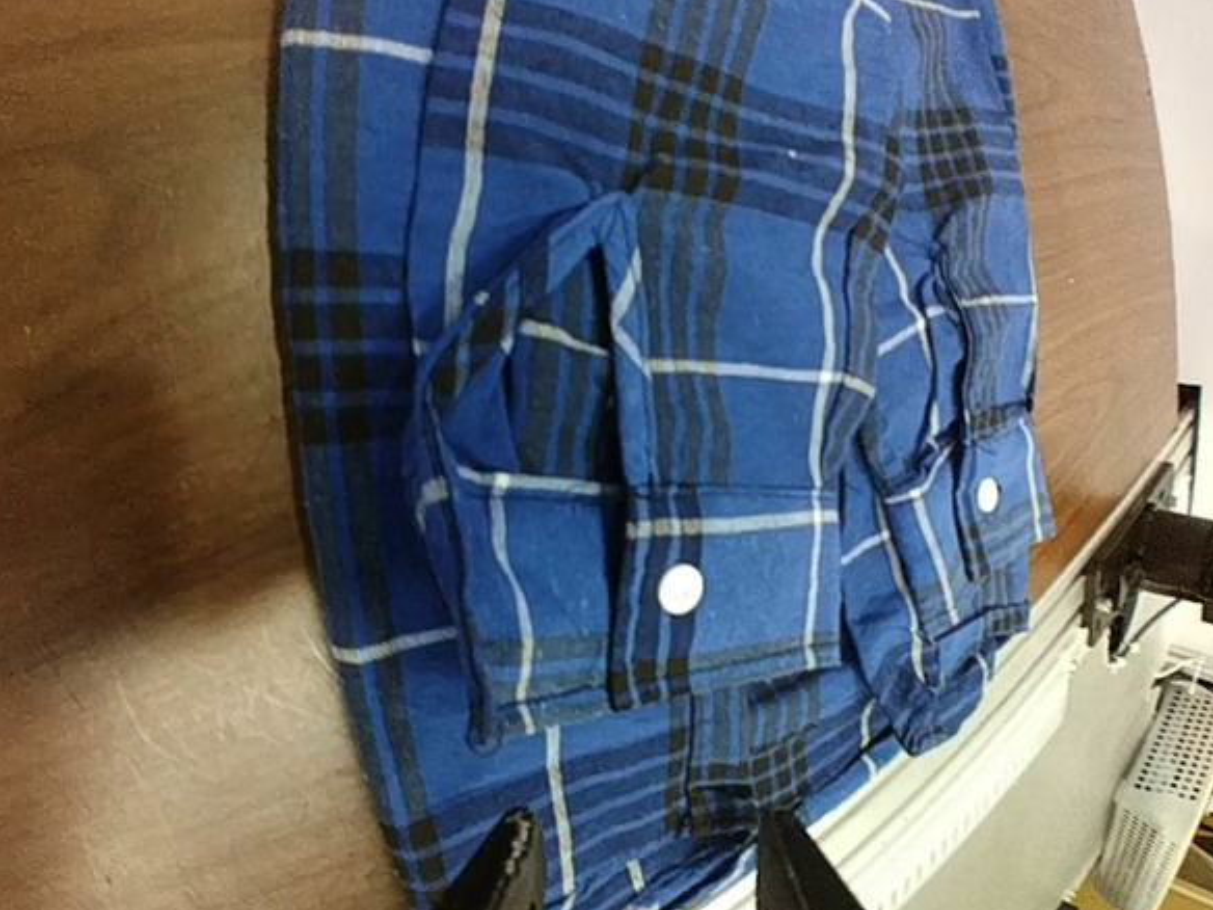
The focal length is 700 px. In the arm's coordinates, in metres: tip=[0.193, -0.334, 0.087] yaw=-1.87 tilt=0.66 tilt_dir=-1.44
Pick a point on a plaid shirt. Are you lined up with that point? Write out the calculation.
Plaid shirt: at (655, 256)
Going straight down, the gripper lands at: (495, 697)
Error right in the image ≈ 0.047 m
Error up in the image ≈ 0.093 m
Image right, in the arm's axes = (cos(yaw), sin(yaw)) = (cos(-1.87), sin(-1.87)) = (-0.295, -0.956)
Image up, in the arm's axes = (-sin(yaw), cos(yaw)) = (0.956, -0.295)
Move = error right * image right + error up * image up = 0.047 * (-0.295, -0.956) + 0.093 * (0.956, -0.295) = (0.075, -0.072) m
New position = tip + move = (0.193, -0.334) + (0.075, -0.072) = (0.268, -0.406) m
Distance to move = sqrt(0.075^2 + (-0.072)^2) = 0.104 m
Lined up (within 0.02 m)? 0.104 >= 0.02, so no
